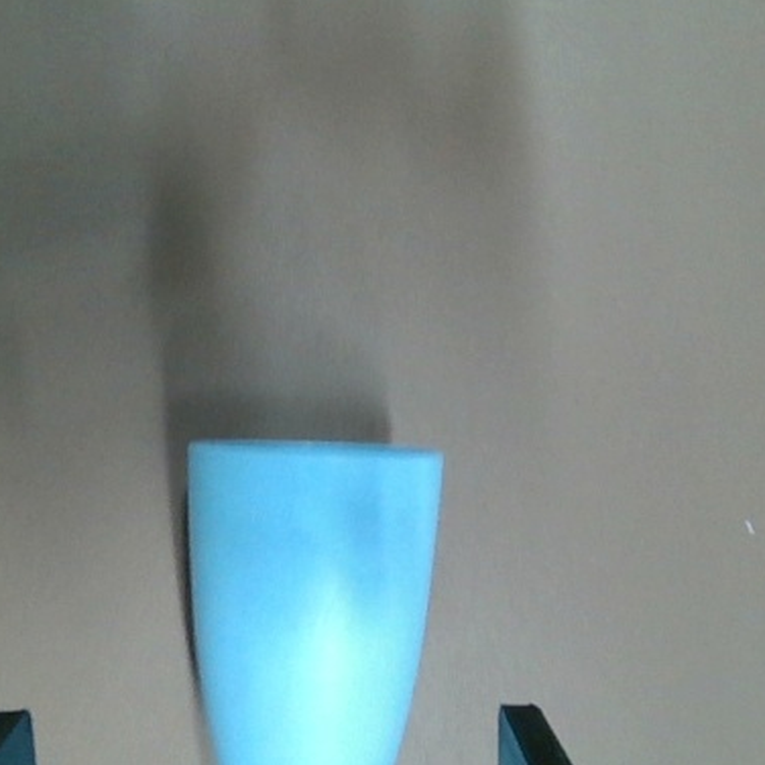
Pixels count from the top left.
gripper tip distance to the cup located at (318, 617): 54 millimeters.
